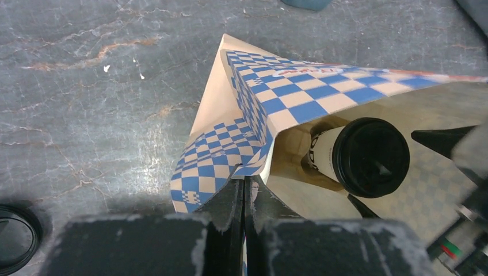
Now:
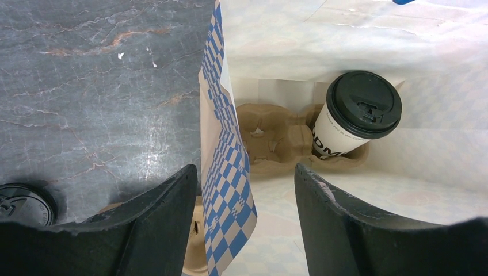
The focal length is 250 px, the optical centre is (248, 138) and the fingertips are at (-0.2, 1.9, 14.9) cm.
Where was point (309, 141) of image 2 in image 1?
[303, 152]
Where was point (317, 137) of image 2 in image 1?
[313, 151]
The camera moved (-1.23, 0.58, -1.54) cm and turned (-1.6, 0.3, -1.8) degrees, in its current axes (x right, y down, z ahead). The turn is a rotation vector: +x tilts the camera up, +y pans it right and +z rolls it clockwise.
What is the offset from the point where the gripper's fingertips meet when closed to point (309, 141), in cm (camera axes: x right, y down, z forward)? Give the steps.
Match in image 1: (303, 152)
Lens distortion: small
With the camera's turn undone = (303, 152) rotated by (1.6, -0.3, 1.8) degrees = (301, 147)
Shift in x = 301 - 309 = -8 px, too small to triangulate
Depth: about 36.8 cm
Right of the camera = (x - centre x) * depth / focal length = (309 - 248) * 36.8 / 250 = 9.0 cm
Down from the camera = (y - centre y) * depth / focal length = (141 - 138) * 36.8 / 250 = 0.4 cm
From the fingertips = (right, down, depth) - fingertips = (9.0, 0.4, 36.8) - (-0.2, 1.9, 14.9) = (9.2, -1.5, 21.9) cm
Between the fingers? no
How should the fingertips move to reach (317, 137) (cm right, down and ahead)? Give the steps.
Match in image 1: (313, 151)
Lens distortion: small
With the camera's turn undone = (313, 151) rotated by (1.6, -0.3, 1.8) degrees = (311, 146)
Shift in y = 146 - 137 = 9 px, too small to triangulate
Depth: about 36.1 cm
Right of the camera = (x - centre x) * depth / focal length = (317 - 248) * 36.1 / 250 = 10.0 cm
Down from the camera = (y - centre y) * depth / focal length = (137 - 138) * 36.1 / 250 = -0.1 cm
From the fingertips = (right, down, depth) - fingertips = (10.0, -0.1, 36.1) - (-0.2, 1.9, 14.9) = (10.2, -2.0, 21.2) cm
Between the fingers? no
